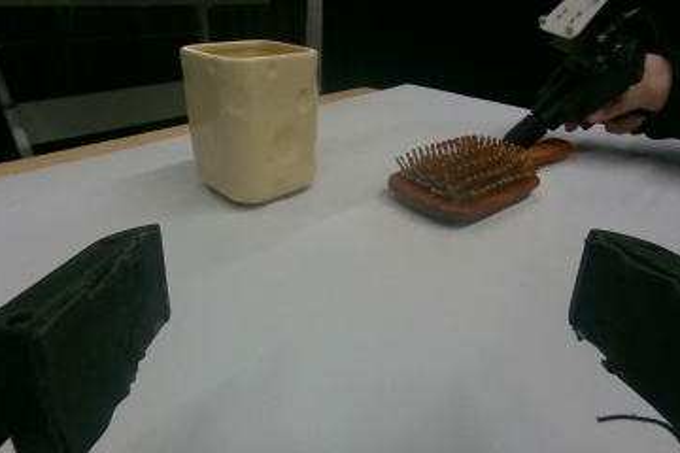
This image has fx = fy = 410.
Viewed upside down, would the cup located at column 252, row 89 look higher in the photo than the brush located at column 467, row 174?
no
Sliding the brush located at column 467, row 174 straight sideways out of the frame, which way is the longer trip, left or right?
left
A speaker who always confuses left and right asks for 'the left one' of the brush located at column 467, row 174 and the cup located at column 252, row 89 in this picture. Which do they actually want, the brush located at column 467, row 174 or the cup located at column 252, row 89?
the brush
